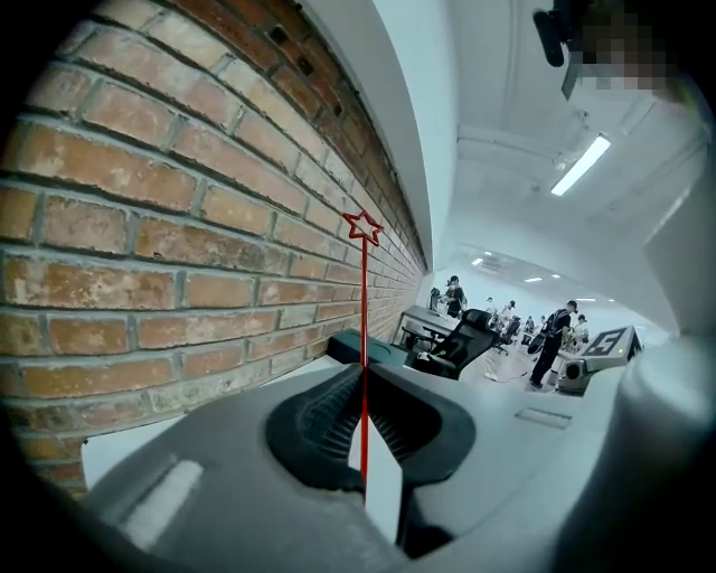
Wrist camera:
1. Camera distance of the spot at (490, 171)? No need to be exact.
The z-distance from the camera to the spot at (490, 171) is 185 centimeters.
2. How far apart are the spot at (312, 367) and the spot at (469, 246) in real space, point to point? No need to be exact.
Between the spot at (312, 367) and the spot at (469, 246), the distance is 305 centimeters.
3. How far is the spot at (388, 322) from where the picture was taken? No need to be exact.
From the viewpoint of this photo, the spot at (388, 322) is 133 centimeters away.
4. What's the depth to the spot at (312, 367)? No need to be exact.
The camera sees the spot at (312, 367) at a depth of 45 centimeters.
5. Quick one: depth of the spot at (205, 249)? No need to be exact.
The range from the camera to the spot at (205, 249) is 17 centimeters.
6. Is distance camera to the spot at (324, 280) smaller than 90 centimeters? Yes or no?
Yes
